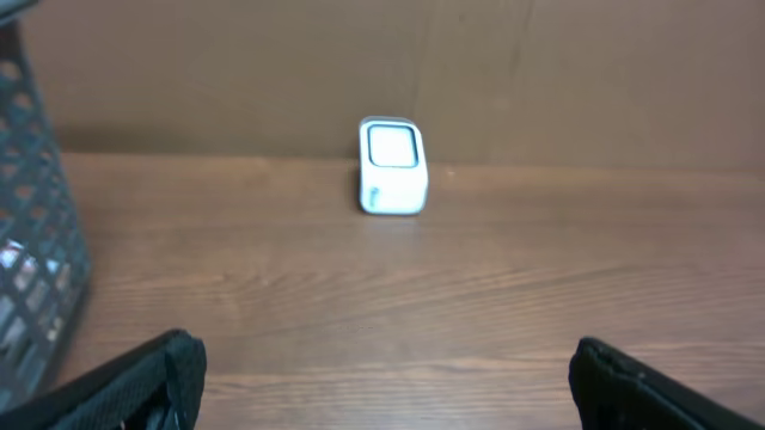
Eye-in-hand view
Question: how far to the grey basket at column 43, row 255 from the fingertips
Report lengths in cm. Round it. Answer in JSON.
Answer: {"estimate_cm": 33}

